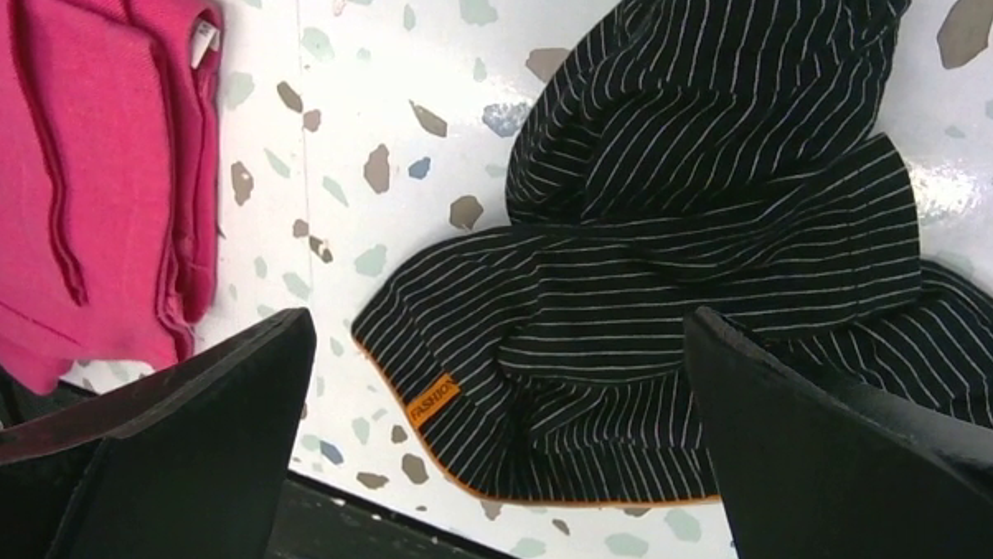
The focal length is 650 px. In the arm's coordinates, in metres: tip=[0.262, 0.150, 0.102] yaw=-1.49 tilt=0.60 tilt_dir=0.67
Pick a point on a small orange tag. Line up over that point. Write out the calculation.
Small orange tag: at (442, 391)
Where the gripper would land: (568, 228)
Offset right in the image: about -0.052 m
Offset up in the image: about -0.081 m
Image right, in the arm's axes = (cos(yaw), sin(yaw)) = (cos(-1.49), sin(-1.49)) = (0.081, -0.997)
Image up, in the arm's axes = (-sin(yaw), cos(yaw)) = (0.997, 0.081)
Move = offset right * image right + offset up * image up = -0.052 * (0.081, -0.997) + (-0.081) * (0.997, 0.081) = (-0.085, 0.045) m
New position = tip + move = (0.262, 0.150) + (-0.085, 0.045) = (0.177, 0.195) m
Distance to move = sqrt((-0.085)^2 + 0.045^2) = 0.096 m
Already lined up (within 0.02 m)? 0.096 >= 0.02, so no
